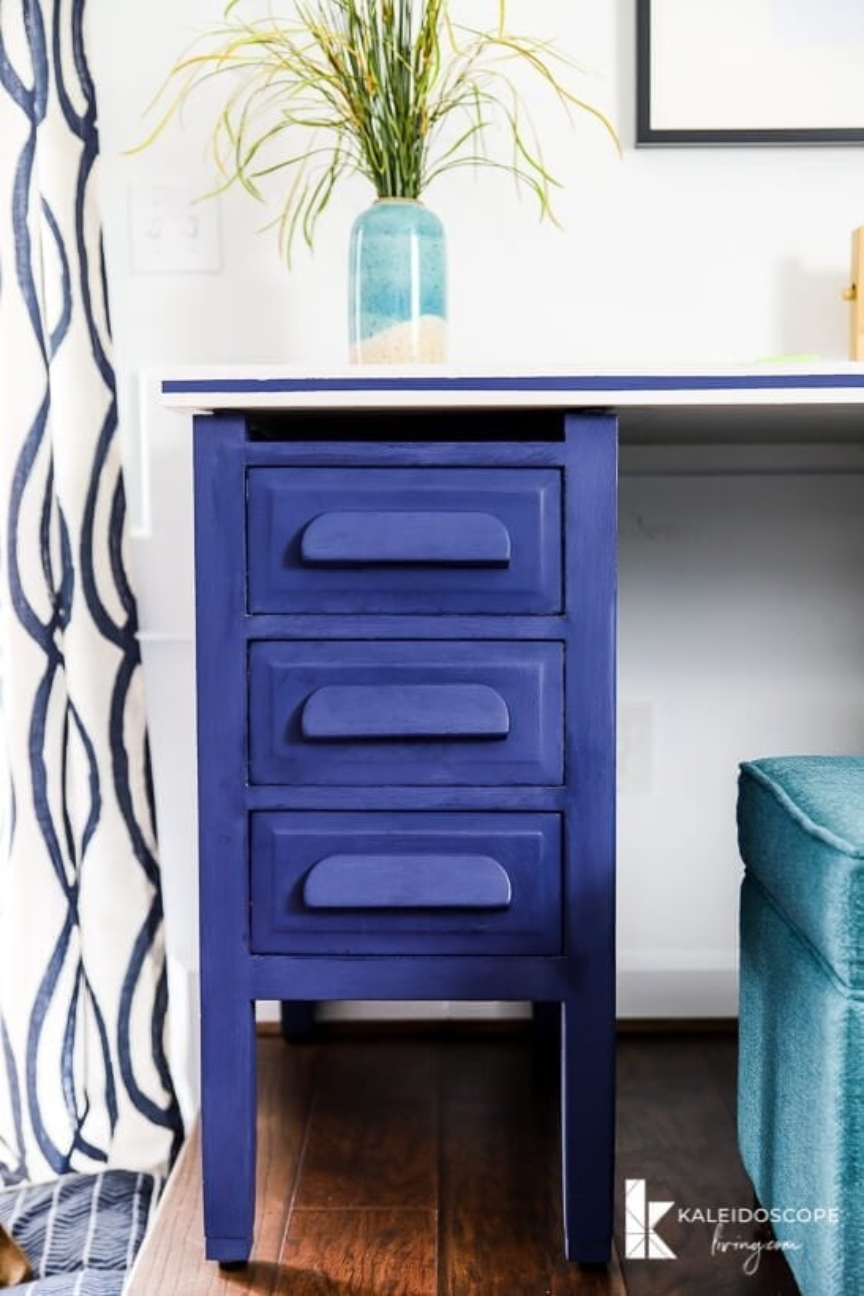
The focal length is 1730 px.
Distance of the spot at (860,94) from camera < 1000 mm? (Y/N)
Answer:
N.
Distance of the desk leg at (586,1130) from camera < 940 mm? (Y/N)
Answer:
N.
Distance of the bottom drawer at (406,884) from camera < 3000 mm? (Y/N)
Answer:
Y.
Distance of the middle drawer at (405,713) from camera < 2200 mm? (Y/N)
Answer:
Y.
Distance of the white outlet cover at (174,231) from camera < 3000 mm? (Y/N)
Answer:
Y.
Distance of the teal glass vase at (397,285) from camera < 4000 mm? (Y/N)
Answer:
Y.
